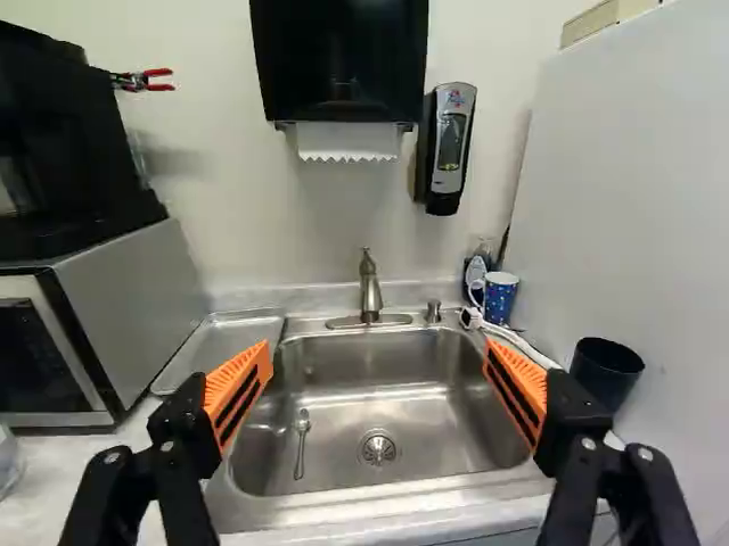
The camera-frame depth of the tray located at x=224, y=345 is 29 inches.
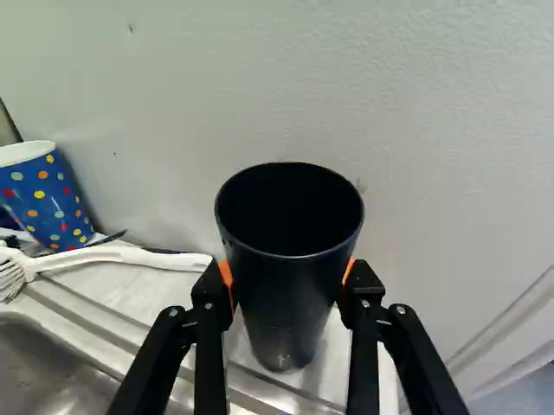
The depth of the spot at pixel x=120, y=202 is 11 inches.
